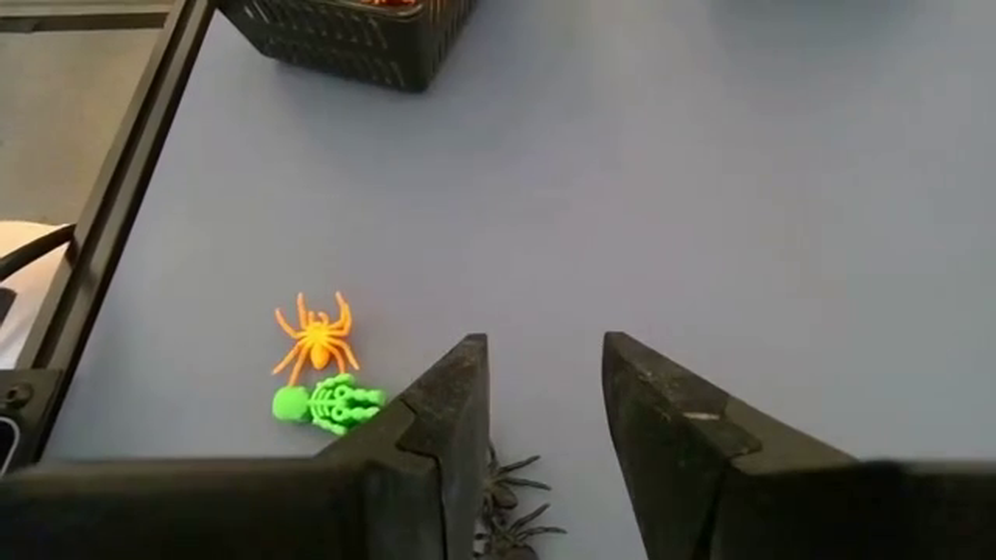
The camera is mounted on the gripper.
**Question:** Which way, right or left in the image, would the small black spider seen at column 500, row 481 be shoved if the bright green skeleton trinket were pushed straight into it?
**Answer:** Right

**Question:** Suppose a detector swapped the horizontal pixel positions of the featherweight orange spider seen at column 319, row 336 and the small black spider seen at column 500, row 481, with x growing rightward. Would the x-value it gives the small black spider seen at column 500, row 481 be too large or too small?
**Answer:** Too small

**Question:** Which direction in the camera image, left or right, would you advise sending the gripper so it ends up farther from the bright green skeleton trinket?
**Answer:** Right

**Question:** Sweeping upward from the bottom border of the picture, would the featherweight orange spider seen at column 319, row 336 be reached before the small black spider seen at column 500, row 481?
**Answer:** No

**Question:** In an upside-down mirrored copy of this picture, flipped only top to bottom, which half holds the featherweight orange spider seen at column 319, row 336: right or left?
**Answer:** Left

